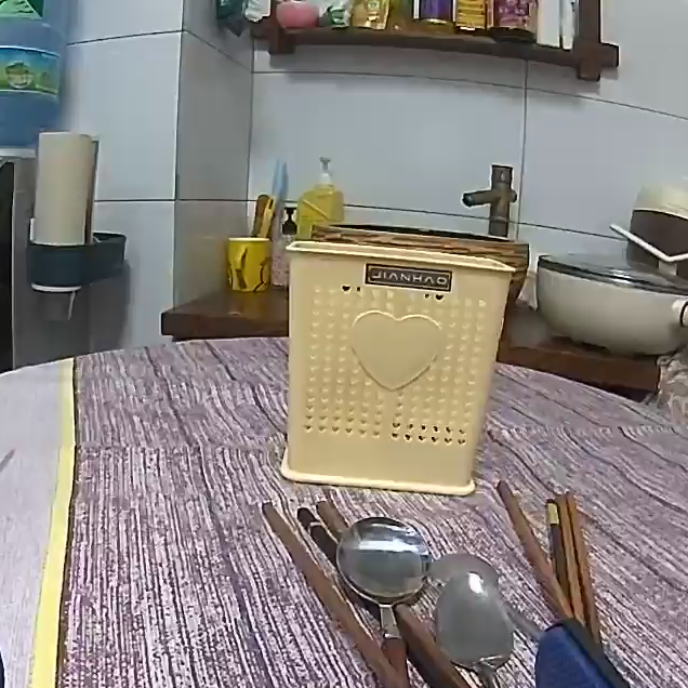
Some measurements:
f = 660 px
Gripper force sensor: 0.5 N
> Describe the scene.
A cream plastic holder stands on a cloth-covered table, with spoons and chopsticks lying in front of it. Behind it are a tap, a basin, a lidded pot, a yellow cup and a pump bottle against a tiled wall. A shelf with assorted items hangs above.
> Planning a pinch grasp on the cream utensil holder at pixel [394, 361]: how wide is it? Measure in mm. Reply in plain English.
About 130 mm.
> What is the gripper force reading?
The gripper force sensor reads 0.5 N.
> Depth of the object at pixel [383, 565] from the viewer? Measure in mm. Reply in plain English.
307 mm from the camera.
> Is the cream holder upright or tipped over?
The cream holder is standing upright.
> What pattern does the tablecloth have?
The tablecloth has a streaky, striped pattern in purple and whitish tones.
